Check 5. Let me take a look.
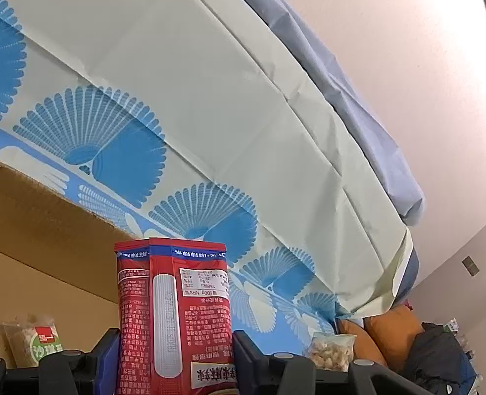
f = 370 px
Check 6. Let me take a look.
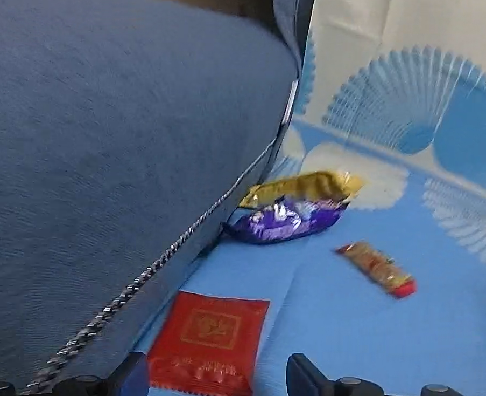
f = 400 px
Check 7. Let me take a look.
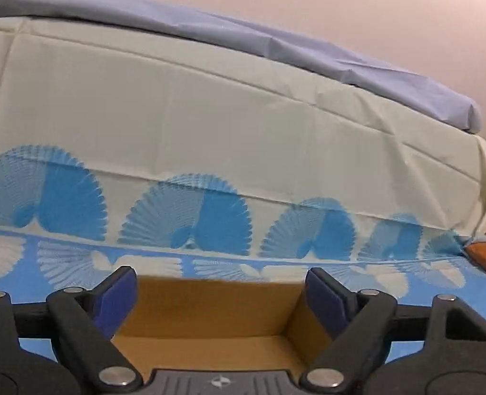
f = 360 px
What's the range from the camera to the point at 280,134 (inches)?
About 28.9 inches.
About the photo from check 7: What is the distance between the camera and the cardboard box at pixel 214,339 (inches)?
It's roughly 18.8 inches from the lens.
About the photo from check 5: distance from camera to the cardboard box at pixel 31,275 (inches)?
I'd estimate 13.5 inches.
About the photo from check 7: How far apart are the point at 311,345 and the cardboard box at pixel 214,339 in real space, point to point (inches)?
They're about 5.4 inches apart.
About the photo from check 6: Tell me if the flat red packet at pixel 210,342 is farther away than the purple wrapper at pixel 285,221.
no
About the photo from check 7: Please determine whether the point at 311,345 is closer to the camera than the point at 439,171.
yes
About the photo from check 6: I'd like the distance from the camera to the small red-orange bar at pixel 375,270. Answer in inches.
It's roughly 11.5 inches from the lens.
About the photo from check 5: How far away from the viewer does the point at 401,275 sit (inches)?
The depth is 52.0 inches.
